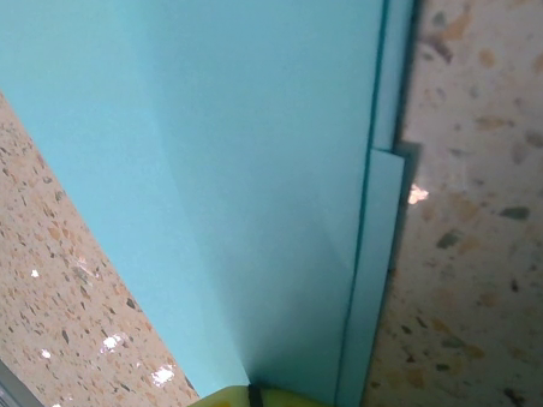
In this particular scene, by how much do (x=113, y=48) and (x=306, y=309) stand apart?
53 mm

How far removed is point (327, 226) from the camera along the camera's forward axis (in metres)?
0.066

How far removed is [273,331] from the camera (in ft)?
0.262

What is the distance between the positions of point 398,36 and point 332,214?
0.078ft

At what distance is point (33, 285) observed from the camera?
0.144 metres

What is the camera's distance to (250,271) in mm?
78

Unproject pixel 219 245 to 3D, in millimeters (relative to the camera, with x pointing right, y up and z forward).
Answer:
(-9, -7, 80)

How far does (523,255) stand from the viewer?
0.052m

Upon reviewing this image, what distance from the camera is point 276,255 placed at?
0.240 ft

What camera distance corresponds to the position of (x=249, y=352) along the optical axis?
86 millimetres

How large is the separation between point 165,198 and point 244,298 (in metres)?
0.023

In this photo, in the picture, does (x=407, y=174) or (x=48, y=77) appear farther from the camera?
(x=48, y=77)

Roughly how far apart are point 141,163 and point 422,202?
51mm

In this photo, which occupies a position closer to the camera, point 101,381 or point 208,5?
point 208,5

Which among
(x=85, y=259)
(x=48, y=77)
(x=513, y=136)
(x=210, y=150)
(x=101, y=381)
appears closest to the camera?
(x=513, y=136)

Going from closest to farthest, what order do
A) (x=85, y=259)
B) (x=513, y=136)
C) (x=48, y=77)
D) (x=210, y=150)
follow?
(x=513, y=136) → (x=210, y=150) → (x=48, y=77) → (x=85, y=259)

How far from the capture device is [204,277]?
86 mm

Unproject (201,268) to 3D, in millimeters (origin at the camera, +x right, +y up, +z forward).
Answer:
(-13, -12, 86)

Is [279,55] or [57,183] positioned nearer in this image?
[279,55]

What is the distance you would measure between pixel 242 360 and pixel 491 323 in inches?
1.89

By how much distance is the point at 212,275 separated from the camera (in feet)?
0.278

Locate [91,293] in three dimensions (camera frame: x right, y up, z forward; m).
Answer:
(-0.047, -0.024, 0.120)

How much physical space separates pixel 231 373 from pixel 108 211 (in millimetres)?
43
